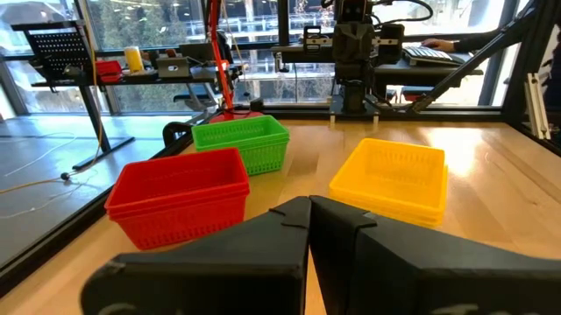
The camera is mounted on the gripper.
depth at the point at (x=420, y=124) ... 70.1 centimeters
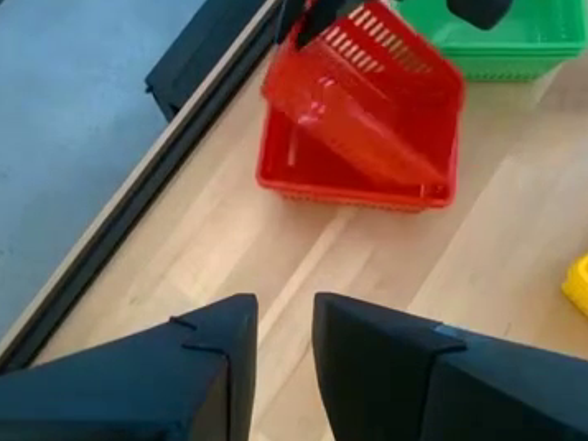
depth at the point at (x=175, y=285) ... 47.1 centimeters
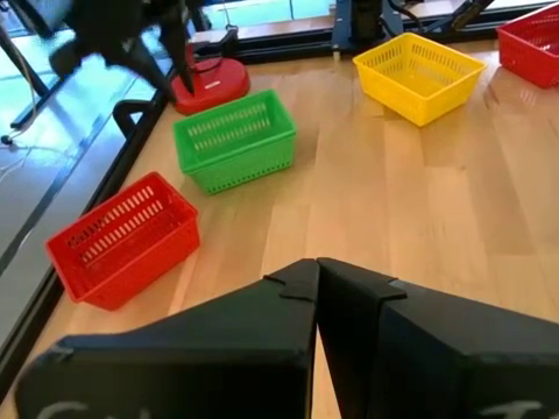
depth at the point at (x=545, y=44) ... 60.3 centimeters
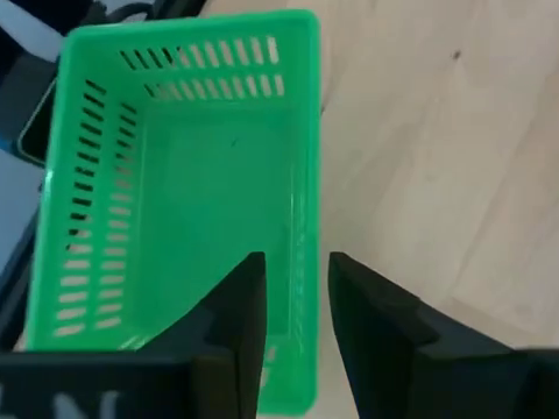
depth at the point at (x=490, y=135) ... 19.1 centimeters
